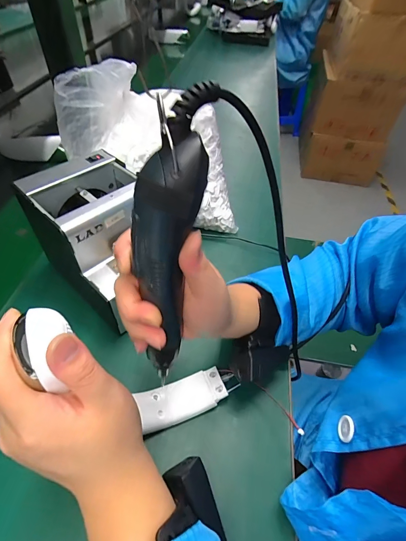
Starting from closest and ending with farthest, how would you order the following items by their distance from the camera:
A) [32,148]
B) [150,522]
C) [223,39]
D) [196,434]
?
[150,522], [196,434], [32,148], [223,39]

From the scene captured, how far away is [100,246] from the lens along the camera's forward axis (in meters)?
0.353

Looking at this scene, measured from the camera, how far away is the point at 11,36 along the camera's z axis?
140.2 cm

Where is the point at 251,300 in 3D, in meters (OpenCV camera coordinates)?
(0.048, 0.029, 0.292)

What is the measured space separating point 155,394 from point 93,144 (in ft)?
1.282

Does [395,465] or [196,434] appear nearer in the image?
[395,465]

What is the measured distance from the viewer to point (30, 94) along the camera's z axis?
1.247m

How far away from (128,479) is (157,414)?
115 mm

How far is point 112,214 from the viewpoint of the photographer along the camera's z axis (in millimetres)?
337

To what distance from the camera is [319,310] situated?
327mm

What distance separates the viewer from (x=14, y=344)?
17.2 cm

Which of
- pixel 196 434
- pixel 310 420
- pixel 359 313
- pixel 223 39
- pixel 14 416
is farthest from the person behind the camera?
pixel 223 39

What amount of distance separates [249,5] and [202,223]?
1.548 m

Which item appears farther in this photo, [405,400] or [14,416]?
[405,400]

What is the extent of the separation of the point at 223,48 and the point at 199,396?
65.44 inches

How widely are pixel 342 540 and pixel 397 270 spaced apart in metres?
0.236

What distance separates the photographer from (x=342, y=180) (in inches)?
86.97

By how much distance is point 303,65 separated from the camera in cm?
224.9

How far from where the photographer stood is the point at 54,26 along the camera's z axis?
39.4cm

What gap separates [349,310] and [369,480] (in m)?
0.177

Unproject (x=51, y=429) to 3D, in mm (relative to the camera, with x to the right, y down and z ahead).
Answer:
(-87, 91, 170)

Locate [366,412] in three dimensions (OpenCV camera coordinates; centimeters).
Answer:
(12.6, 11.0, 22.9)

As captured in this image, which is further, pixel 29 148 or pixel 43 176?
pixel 29 148
